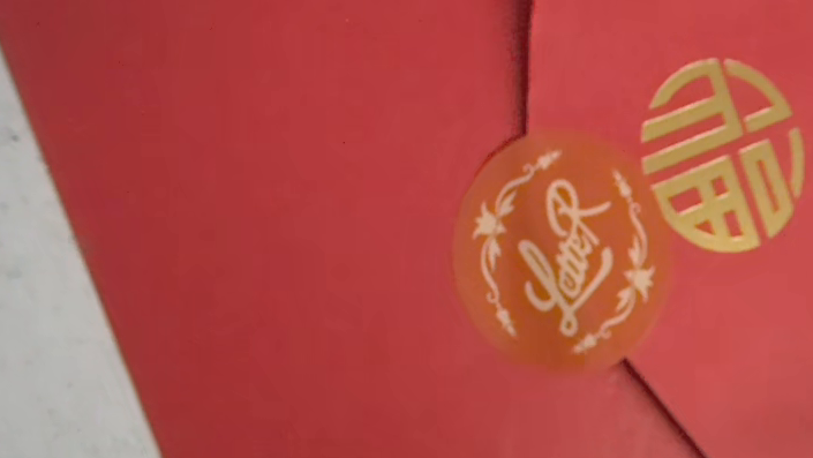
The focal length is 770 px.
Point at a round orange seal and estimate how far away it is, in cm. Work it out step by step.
Location: (557, 233)
Opposite edges: (455, 241), (667, 259)
Apparent size = sqrt((667 - 455)**2 + (259 - 241)**2) = 213 px
Physical size ~ 3.0 cm
Distance = focal length * physical size / apparent size = 770 * 3.0 / 213 = 10.8 cm
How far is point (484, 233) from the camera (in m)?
0.106
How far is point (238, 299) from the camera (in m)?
0.100
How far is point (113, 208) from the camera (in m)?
0.097
